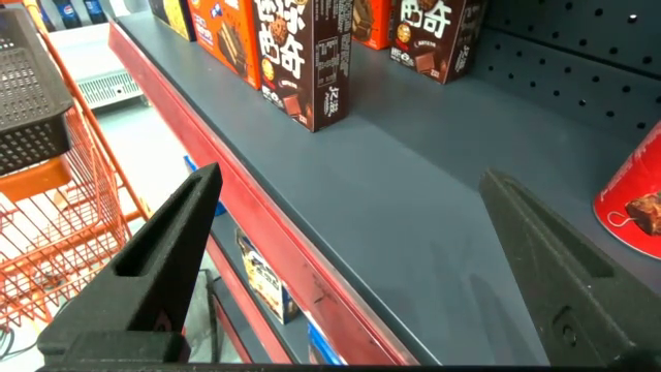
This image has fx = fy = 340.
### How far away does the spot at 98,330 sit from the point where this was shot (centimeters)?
Approximately 6.2 cm

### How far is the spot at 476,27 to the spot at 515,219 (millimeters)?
Approximately 387 mm

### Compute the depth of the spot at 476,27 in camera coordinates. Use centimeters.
Approximately 40.4 cm

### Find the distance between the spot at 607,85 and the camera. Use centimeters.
Approximately 33.8 cm

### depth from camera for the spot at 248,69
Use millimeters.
Approximately 391 mm

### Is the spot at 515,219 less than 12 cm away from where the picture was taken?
Yes

